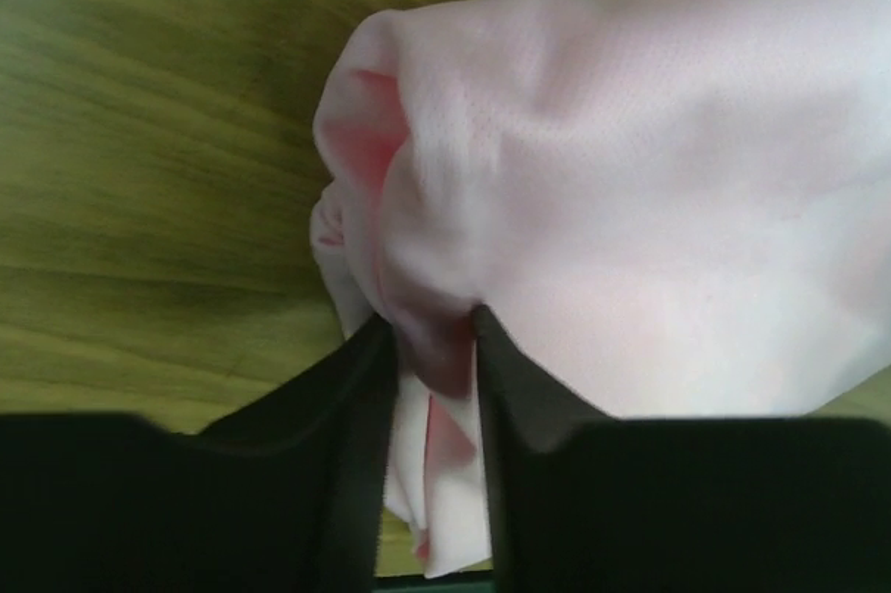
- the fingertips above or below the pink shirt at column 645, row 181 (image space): Below
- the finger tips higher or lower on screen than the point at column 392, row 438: Higher
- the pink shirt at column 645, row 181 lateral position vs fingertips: Right by 4.4 cm
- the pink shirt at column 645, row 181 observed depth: 11.6 cm
